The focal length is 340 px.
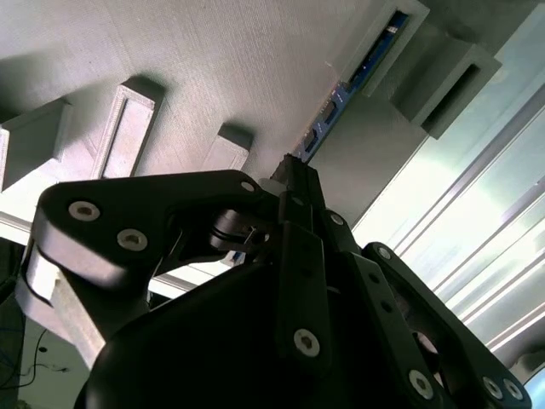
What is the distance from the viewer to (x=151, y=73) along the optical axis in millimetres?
154

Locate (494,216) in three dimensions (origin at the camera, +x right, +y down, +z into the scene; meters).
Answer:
(0.129, 0.008, 0.194)

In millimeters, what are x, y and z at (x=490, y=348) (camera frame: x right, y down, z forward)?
(169, 112, 257)

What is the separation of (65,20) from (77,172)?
0.250 feet

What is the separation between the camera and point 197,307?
71 millimetres

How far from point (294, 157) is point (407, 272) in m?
0.069

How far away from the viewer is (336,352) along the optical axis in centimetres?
7.5

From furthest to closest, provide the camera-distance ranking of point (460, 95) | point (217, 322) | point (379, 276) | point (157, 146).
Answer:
point (157, 146)
point (460, 95)
point (379, 276)
point (217, 322)

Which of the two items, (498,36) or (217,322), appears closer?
(217,322)

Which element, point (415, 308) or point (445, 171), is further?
point (445, 171)

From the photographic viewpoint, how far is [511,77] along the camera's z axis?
0.154 m

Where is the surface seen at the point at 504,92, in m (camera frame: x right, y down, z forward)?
(0.110, -0.052, 0.158)

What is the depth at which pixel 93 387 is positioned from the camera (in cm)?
5.2

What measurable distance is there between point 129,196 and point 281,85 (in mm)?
95

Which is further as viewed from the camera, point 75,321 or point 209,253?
point 209,253

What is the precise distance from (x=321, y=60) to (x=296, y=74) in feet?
0.040

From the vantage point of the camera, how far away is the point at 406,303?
10.9 cm

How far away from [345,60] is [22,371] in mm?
2092

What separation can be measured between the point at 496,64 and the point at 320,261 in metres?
0.103

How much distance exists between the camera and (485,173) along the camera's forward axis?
0.590 ft

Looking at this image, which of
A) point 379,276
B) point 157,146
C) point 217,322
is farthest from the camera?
point 157,146

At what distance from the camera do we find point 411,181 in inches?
7.24

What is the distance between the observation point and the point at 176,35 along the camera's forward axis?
0.476 feet
